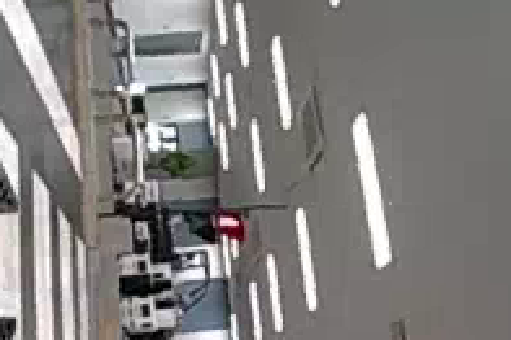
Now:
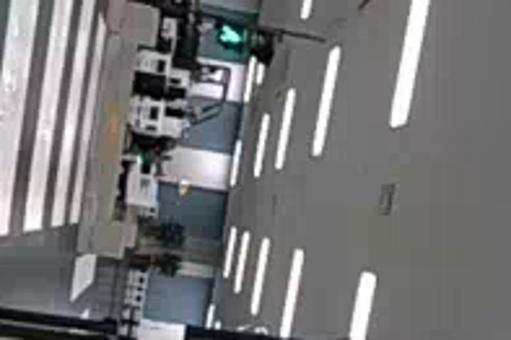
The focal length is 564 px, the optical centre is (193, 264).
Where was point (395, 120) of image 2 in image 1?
[380, 258]
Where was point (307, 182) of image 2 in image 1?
[313, 338]
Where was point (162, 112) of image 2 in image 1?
[152, 307]
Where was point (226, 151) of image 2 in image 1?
[223, 326]
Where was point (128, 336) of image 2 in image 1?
out of view
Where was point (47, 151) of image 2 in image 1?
out of view
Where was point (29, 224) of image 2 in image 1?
out of view
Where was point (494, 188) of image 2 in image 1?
[506, 302]
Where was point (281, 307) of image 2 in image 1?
out of view
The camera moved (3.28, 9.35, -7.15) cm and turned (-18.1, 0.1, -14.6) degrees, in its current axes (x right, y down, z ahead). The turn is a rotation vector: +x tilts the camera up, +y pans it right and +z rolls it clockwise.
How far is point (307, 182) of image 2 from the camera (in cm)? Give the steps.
In image 1: (313, 338)
Lens distortion: small
Without the rotation = (313, 338) rotated by (18.1, -0.1, 14.6) degrees = (312, 188)
Parallax in y = 188 - 182 = 6 px, too small to triangulate
Depth by eye ≈ 645.6 cm
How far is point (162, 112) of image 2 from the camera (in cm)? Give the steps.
In image 1: (152, 307)
Lens distortion: small
Without the rotation = (152, 307) rotated by (18.1, -0.1, 14.6) degrees = (163, 116)
Parallax in y = 116 - 112 = 4 px, too small to triangulate
Depth by eye ≈ 786.1 cm
